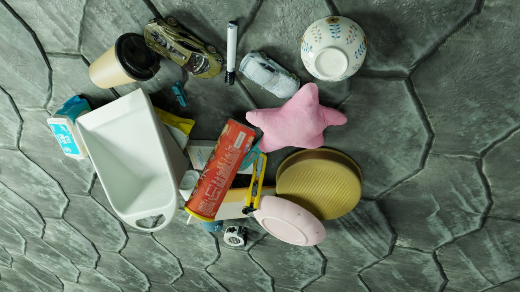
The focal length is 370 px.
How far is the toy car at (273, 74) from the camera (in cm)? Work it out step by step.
Edge pixels: (244, 56), (295, 93)
True span ≈ 11.8 cm
Span in the image = sqrt((295 - 244)^2 + (93 - 56)^2) = 63 px
Depth = focal length * true span / span in the image = 370 * 11.8 / 63 = 69.3 cm
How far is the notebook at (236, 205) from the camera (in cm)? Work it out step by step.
Edge pixels: (187, 223), (275, 186)
True span ≈ 23.5 cm
Span in the image = sqrt((275 - 187)^2 + (223 - 186)^2) = 95 px
Depth = focal length * true span / span in the image = 370 * 23.5 / 95 = 91.5 cm
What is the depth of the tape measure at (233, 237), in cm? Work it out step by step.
Edge pixels: (223, 237), (246, 237)
True span ≈ 6.9 cm
Span in the image = 246 - 223 = 23 px
Depth = focal length * true span / span in the image = 370 * 6.9 / 23 = 111.0 cm
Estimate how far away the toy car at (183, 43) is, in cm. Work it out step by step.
Edge pixels: (148, 23), (218, 73)
True span ≈ 16.3 cm
Span in the image = sqrt((218 - 148)^2 + (73 - 23)^2) = 86 px
Depth = focal length * true span / span in the image = 370 * 16.3 / 86 = 70.1 cm
